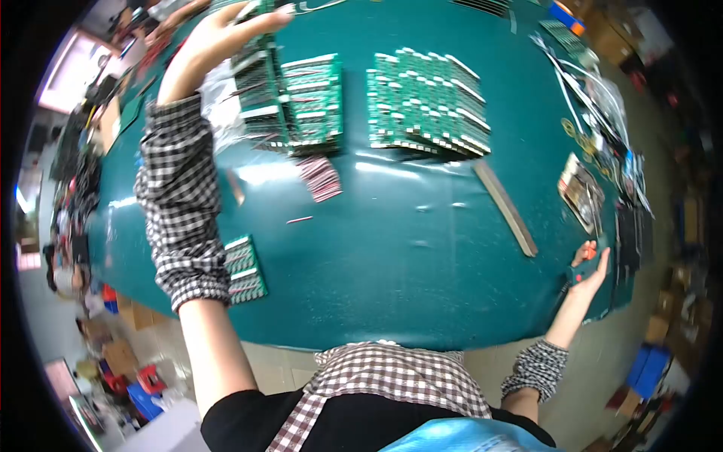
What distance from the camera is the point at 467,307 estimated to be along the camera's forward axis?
380mm

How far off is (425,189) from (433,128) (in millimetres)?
111

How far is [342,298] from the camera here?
0.404 m

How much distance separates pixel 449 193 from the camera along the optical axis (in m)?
0.391

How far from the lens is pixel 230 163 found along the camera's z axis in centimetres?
42.7

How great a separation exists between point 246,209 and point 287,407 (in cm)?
37.2

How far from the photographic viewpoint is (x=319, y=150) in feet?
1.319

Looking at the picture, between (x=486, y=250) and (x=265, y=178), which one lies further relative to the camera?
(x=265, y=178)

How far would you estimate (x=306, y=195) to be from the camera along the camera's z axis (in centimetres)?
41.0

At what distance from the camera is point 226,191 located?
42.4 centimetres

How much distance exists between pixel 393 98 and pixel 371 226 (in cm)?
22.6

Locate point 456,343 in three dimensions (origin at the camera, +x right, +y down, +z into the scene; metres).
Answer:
(0.166, 0.217, 0.380)

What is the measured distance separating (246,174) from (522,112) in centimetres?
60.6

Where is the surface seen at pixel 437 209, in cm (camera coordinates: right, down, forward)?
(11.9, -3.5, 39.3)

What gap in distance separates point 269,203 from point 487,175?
41.1 cm

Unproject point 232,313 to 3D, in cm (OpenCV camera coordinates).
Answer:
(-29.1, 17.8, 40.6)

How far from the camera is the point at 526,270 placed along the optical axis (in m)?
0.366

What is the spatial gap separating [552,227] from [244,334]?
0.675 metres

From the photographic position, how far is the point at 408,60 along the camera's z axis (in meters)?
0.336
